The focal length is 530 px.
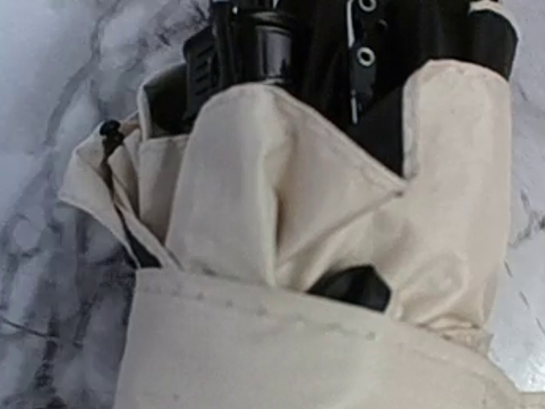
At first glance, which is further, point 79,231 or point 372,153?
point 79,231

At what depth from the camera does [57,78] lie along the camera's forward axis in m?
0.169

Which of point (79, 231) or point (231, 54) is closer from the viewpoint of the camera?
point (231, 54)

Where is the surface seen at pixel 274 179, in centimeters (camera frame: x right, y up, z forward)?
(0.0, 0.3, 6.7)

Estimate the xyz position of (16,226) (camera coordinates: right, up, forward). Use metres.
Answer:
(-0.078, -0.005, 0.150)

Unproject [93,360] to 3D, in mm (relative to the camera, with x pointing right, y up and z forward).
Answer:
(-50, -42, 138)

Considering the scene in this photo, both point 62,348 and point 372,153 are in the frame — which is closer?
point 372,153

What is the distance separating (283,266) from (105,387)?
0.313 ft

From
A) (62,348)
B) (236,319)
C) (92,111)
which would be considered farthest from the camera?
(92,111)

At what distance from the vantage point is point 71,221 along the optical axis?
0.496ft

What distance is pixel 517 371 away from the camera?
0.458 ft

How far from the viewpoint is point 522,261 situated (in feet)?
0.496

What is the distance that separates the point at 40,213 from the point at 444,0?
0.416ft

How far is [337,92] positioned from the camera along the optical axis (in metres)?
0.081

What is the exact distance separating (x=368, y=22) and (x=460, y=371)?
0.055 m

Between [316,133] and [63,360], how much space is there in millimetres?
108

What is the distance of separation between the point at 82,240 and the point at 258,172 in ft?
0.329

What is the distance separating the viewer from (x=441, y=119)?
6.8 centimetres

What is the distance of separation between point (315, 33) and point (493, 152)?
0.117 feet

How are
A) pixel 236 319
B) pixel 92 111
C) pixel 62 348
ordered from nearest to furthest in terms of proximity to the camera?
1. pixel 236 319
2. pixel 62 348
3. pixel 92 111

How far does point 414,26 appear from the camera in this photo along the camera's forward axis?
79 millimetres

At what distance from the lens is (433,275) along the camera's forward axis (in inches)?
2.48

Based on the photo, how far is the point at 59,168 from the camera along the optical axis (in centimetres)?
15.7
